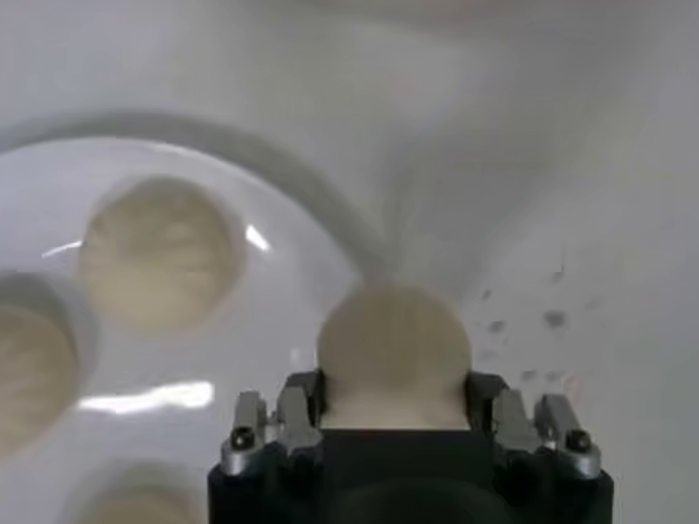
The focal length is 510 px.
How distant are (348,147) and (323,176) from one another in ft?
0.08

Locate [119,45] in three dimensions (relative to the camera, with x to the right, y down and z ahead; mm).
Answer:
(-140, -132, 317)

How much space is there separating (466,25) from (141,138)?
0.745 ft

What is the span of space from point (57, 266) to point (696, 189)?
43.3 centimetres

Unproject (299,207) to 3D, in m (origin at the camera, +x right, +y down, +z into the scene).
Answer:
(-0.029, -0.031, 0.300)

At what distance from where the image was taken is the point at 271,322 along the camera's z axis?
312 mm

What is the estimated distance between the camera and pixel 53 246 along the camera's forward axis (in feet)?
0.96

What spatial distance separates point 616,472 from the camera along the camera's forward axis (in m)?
0.35

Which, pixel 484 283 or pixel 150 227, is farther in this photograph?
pixel 484 283

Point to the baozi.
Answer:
(392, 351)

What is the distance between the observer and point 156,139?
316 millimetres

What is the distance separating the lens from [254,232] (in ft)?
1.00

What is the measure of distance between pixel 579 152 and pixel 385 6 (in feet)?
0.55

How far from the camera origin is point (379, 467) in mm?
149

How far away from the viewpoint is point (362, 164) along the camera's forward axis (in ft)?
1.09

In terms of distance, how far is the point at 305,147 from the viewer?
0.33 meters

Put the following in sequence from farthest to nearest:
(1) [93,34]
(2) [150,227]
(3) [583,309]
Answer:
(3) [583,309] → (1) [93,34] → (2) [150,227]

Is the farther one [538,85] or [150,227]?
[538,85]
